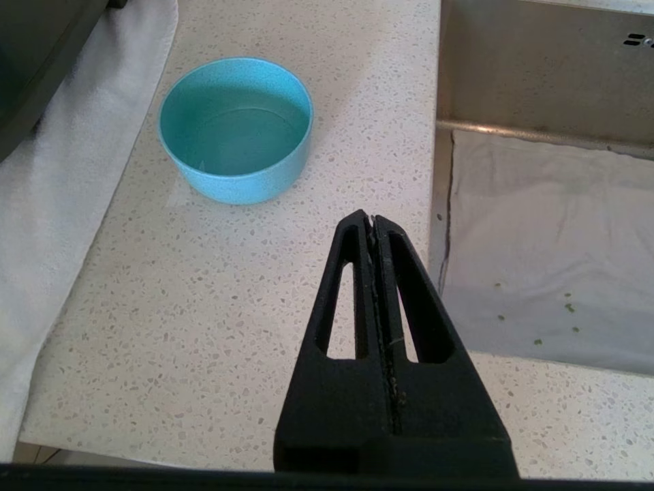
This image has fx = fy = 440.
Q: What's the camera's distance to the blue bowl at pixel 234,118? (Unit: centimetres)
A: 35.3
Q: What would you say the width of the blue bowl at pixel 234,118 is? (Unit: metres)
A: 0.109
